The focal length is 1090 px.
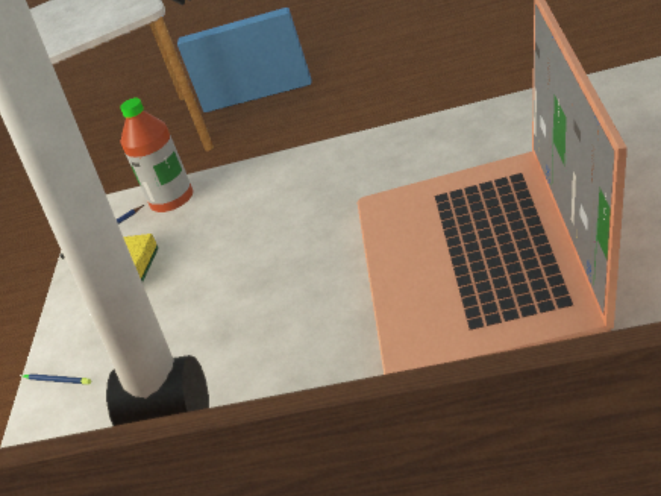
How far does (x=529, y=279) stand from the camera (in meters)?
1.232

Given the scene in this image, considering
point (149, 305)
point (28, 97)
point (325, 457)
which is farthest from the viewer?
point (149, 305)

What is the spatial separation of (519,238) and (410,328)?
17.9cm

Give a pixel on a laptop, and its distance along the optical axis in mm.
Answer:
(505, 232), 1310 mm

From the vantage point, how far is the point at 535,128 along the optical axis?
1.384m

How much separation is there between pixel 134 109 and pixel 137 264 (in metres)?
0.222

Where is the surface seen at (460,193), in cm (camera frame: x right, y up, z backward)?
(16.2, 6.9, -139.5)

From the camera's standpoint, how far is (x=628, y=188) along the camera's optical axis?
1334mm

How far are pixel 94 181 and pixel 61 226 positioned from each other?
0.048m

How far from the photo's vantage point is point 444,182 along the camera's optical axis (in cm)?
142.4

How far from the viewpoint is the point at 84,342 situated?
4.540 feet

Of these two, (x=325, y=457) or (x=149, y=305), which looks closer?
(x=325, y=457)

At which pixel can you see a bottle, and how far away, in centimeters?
(153, 158), 152.5 centimeters

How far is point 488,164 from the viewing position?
143.0cm

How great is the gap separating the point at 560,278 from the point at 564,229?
3.40 inches

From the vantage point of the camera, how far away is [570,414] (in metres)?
0.695

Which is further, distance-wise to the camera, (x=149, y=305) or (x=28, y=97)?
(x=149, y=305)

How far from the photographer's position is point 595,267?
1160 millimetres

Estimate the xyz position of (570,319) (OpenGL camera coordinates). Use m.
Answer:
(0.250, -0.075, -1.168)
